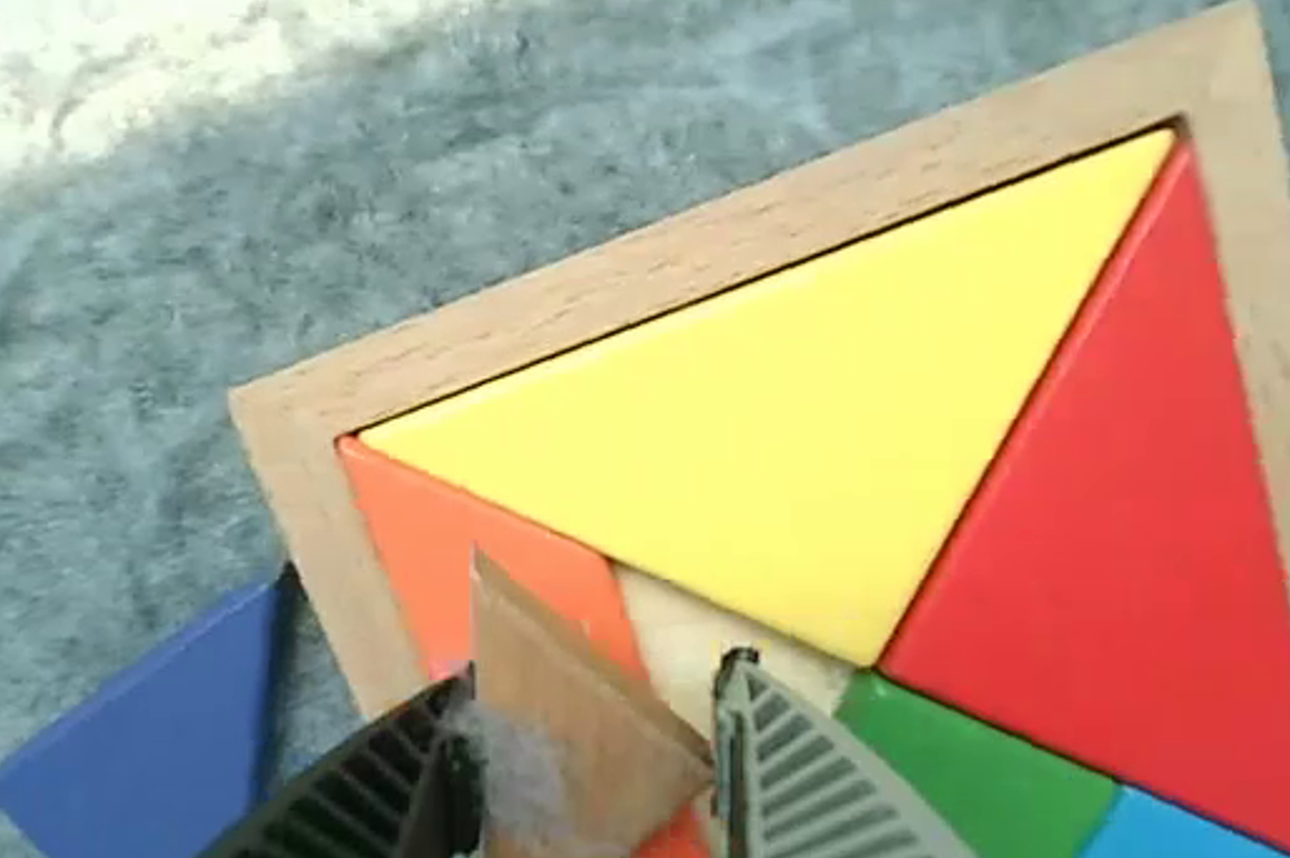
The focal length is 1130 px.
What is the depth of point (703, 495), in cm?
13.3
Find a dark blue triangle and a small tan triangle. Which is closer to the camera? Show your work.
Dark blue triangle: pixel (149, 751), depth ≈ 14.0 cm
Small tan triangle: pixel (560, 751), depth ≈ 11.8 cm
Compare the depths: 11.8 < 14.0
Closer to the camera: small tan triangle
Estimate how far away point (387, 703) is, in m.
0.139
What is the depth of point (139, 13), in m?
0.129
